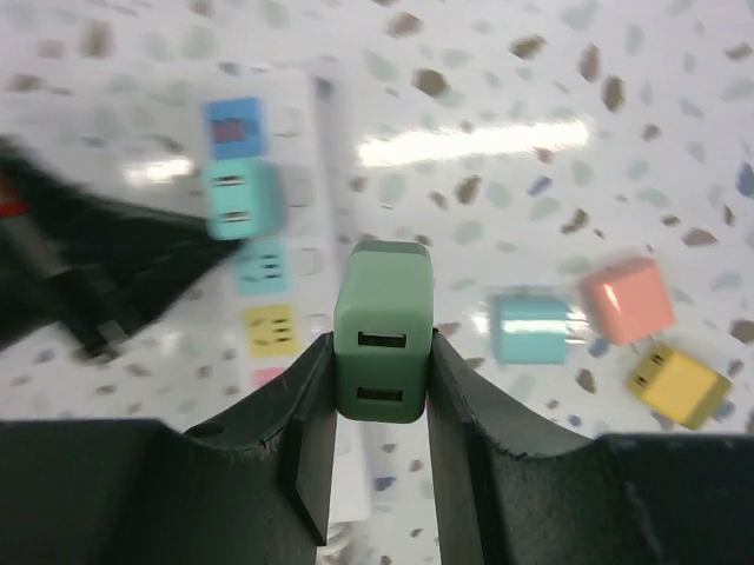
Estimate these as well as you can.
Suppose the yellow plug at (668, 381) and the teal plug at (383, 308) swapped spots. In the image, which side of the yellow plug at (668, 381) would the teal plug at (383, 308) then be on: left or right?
right
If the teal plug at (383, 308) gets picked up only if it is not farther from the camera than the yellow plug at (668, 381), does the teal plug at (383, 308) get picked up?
yes
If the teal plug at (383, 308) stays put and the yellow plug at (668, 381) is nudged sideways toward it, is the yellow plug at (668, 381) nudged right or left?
left
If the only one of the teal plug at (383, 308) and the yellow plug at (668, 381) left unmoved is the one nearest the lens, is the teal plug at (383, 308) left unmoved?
yes
